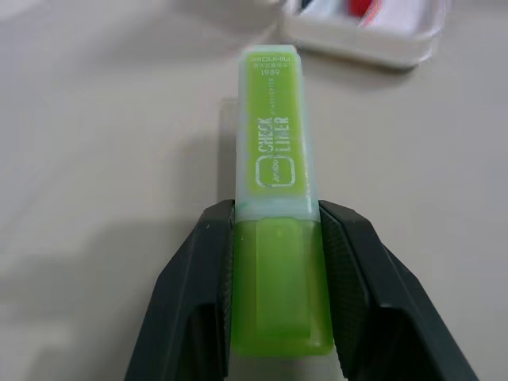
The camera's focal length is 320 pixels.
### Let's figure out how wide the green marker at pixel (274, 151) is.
0.9 in.

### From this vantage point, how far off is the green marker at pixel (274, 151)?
3.9 in.

